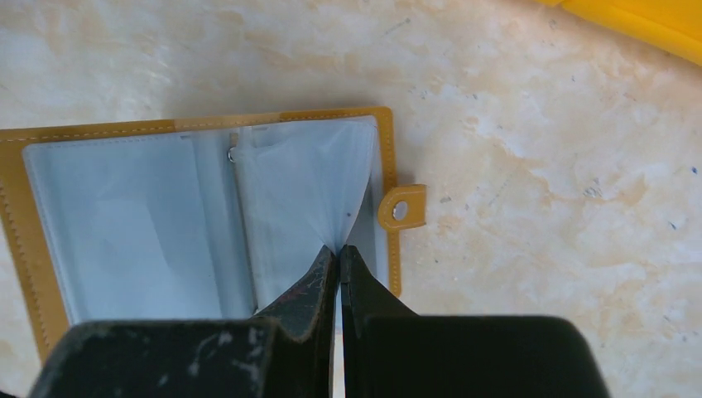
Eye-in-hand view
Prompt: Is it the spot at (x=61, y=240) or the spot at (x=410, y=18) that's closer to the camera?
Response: spot at (x=61, y=240)

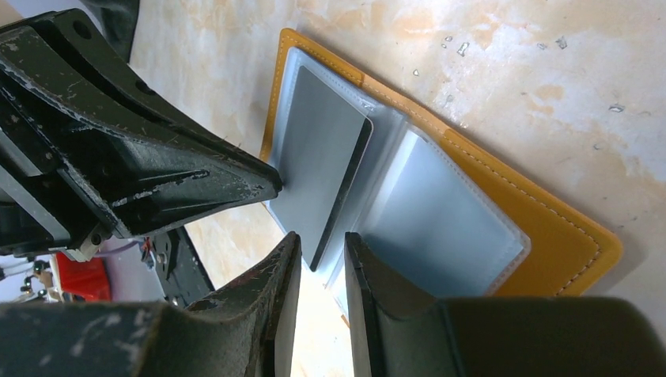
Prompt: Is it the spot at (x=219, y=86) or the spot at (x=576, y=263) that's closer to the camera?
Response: spot at (x=576, y=263)

